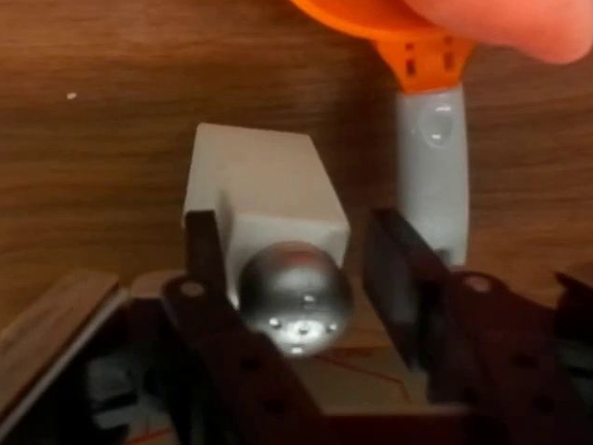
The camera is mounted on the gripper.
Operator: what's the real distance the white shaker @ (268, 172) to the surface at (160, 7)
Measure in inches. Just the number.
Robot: 2.4
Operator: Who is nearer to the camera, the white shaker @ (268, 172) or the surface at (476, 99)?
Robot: white shaker @ (268, 172)
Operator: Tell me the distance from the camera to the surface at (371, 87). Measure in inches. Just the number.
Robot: 8.6
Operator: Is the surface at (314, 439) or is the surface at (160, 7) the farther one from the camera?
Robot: surface at (160, 7)
